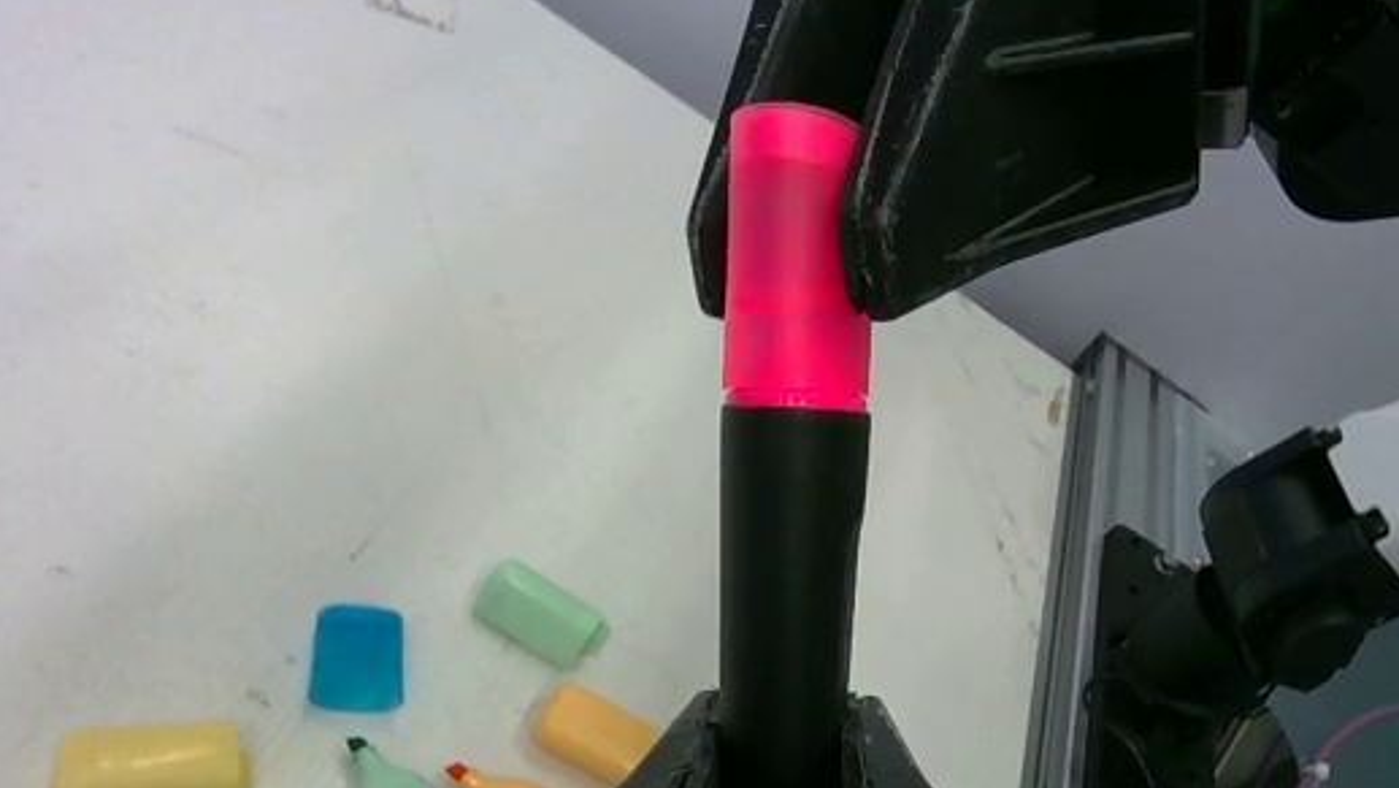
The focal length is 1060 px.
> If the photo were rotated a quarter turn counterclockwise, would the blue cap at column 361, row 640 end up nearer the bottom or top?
bottom
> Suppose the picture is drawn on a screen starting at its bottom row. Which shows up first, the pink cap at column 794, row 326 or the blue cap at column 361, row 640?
the blue cap
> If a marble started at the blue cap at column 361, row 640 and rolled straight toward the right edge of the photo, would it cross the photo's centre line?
yes
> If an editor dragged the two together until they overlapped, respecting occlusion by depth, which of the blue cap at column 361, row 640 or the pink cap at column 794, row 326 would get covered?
the blue cap
